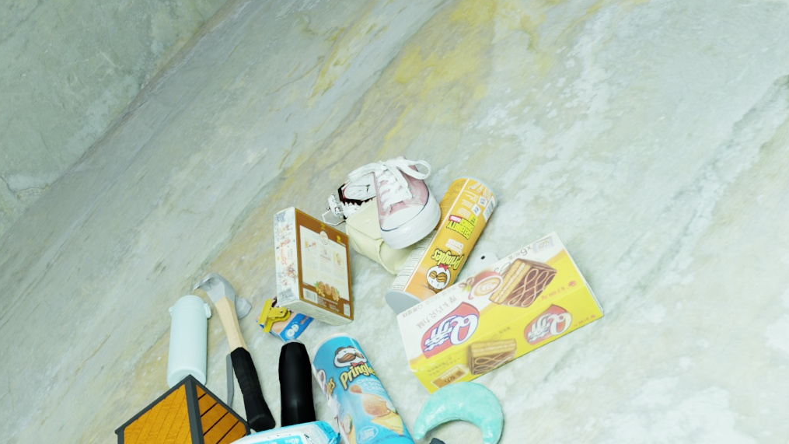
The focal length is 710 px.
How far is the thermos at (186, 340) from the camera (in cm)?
127.2
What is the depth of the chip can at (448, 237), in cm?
101.4
